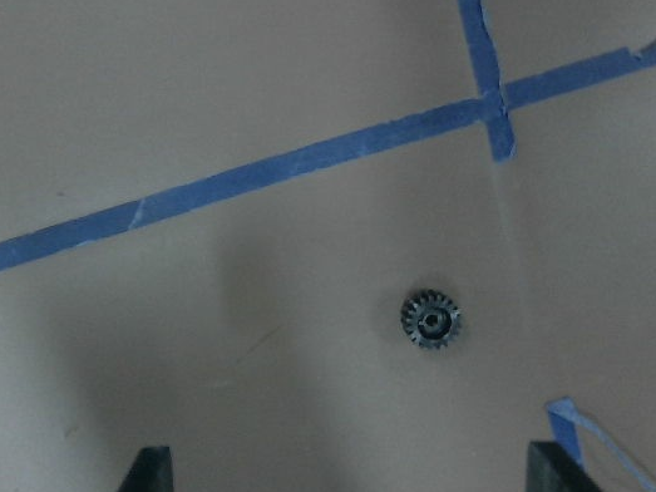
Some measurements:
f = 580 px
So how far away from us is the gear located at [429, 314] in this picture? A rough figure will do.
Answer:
23 centimetres
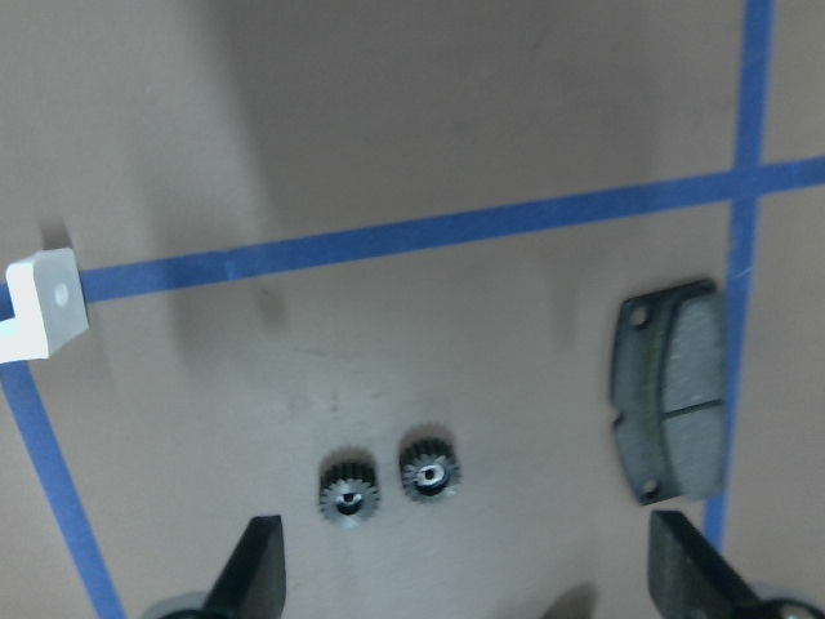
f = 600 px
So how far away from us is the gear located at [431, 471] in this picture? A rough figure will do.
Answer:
22 centimetres
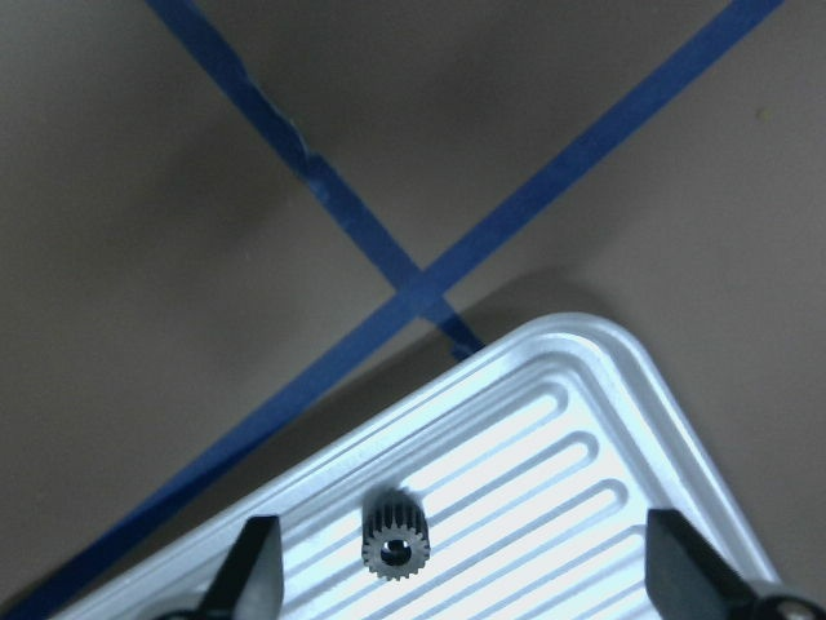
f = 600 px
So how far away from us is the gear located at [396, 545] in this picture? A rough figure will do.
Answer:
19 centimetres
